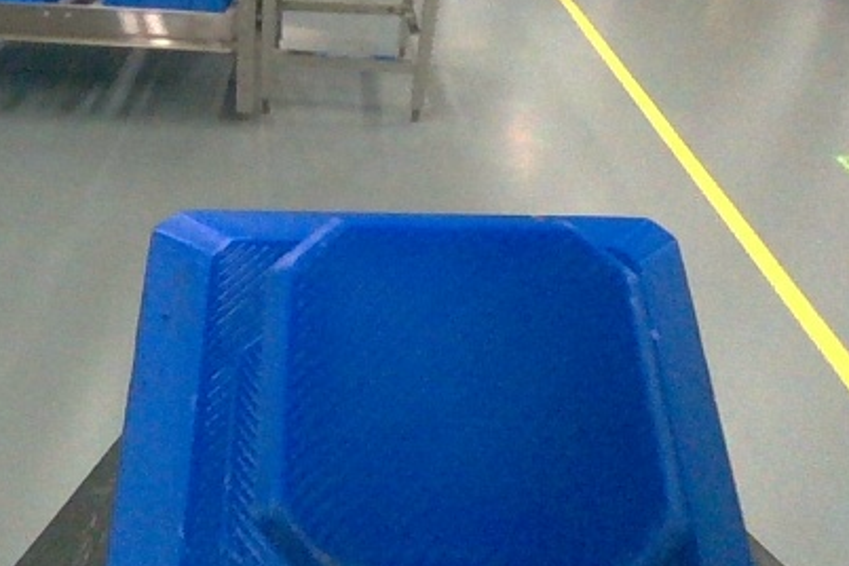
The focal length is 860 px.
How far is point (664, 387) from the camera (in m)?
0.065
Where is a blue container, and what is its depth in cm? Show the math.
Position in the image: (425, 482)
Opposite edges: (121, 463), (727, 463)
Apparent span = 727 − 121 = 606 px
True span ≈ 4.6 cm
Distance = focal length × true span ÷ apparent span = 860 × 4.6 ÷ 606 = 6.5 cm
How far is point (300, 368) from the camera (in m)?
0.063
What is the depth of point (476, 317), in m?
0.066
